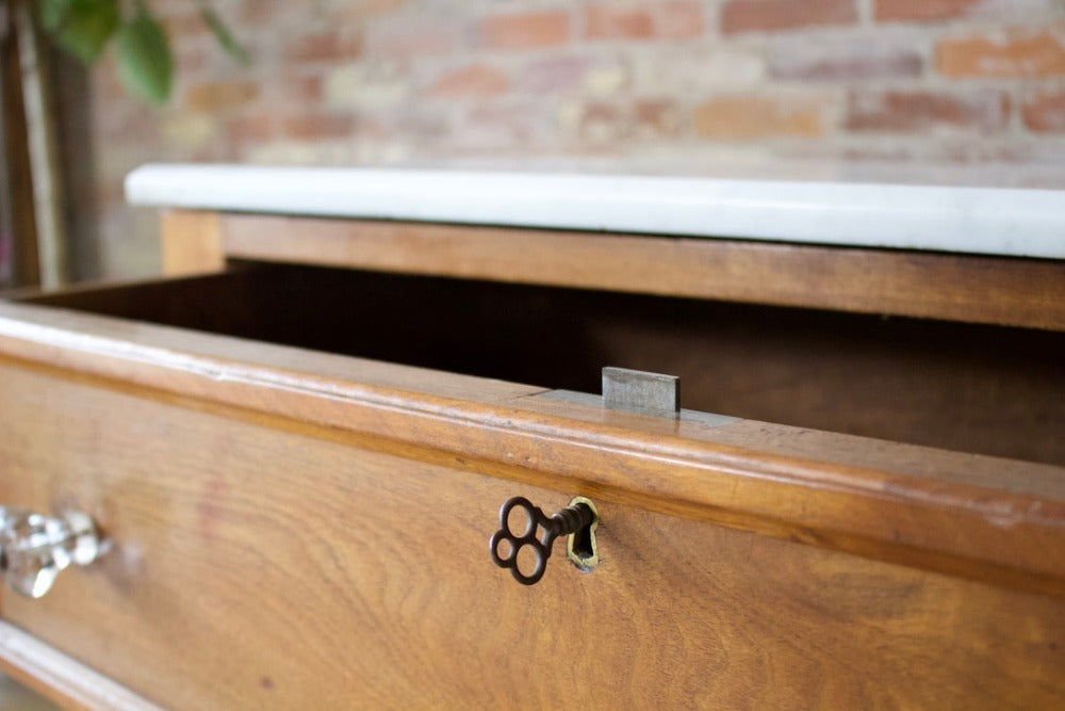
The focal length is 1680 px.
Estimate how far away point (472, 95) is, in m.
1.644
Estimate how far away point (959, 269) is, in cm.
69.0
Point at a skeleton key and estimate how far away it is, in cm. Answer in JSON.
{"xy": [530, 536], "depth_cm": 57.0}
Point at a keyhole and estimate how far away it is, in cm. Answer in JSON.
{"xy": [584, 540], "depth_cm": 59.9}
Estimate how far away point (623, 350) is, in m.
1.059
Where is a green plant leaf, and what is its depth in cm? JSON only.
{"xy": [145, 59], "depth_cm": 170.9}
